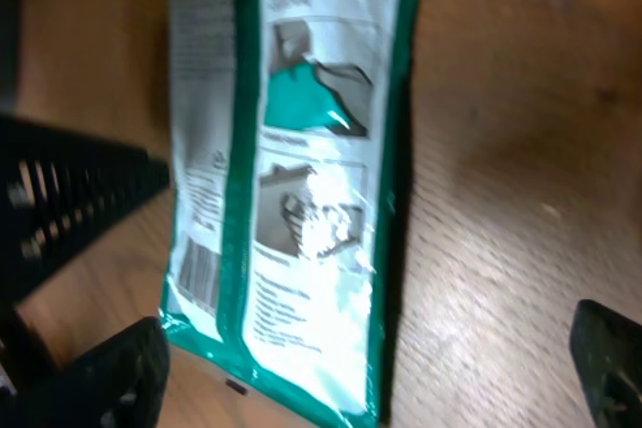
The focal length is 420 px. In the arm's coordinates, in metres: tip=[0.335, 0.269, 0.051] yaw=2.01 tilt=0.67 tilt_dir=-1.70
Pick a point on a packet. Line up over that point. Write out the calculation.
Packet: at (291, 26)
Going straight down, the gripper lands at: (458, 280)
Gap right in the image ≈ -0.057 m
Gap up in the image ≈ 0.090 m
Image right, in the arm's axes = (cos(yaw), sin(yaw)) = (cos(2.01), sin(2.01)) = (-0.425, 0.905)
Image up, in the arm's axes = (-sin(yaw), cos(yaw)) = (-0.905, -0.425)
Move = gap right × image right + gap up × image up = -0.057 × (-0.425, 0.905) + 0.090 × (-0.905, -0.425) = (-0.057, -0.090) m
Goal = tip + move = (0.335, 0.269) + (-0.057, -0.090) = (0.278, 0.179) m
Length of the move = √((-0.057)² + (-0.090)²) = 0.107 m
Lined up before the move (within 0.02 m)? 0.107 ≥ 0.02, so no
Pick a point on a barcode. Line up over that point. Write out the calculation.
Barcode: at (201, 263)
Going straight down, the gripper lands at: (458, 280)
Gap right in the image ≈ -0.117 m
Gap up in the image ≈ -0.008 m, after correcting for the viewing angle (in raw pixels, the point is above the landing spot)
Image right, in the arm's axes = (cos(yaw), sin(yaw)) = (cos(2.01), sin(2.01)) = (-0.425, 0.905)
Image up, in the arm's axes = (-sin(yaw), cos(yaw)) = (-0.905, -0.425)
Move = gap right × image right + gap up × image up = -0.117 × (-0.425, 0.905) + (-0.008) × (-0.905, -0.425) = (0.057, -0.102) m
Goal = tip + move = (0.335, 0.269) + (0.057, -0.102) = (0.392, 0.167) m
Length of the move = √(0.057² + (-0.102)²) = 0.117 m
Lined up before the move (within 0.02 m)? 0.117 ≥ 0.02, so no
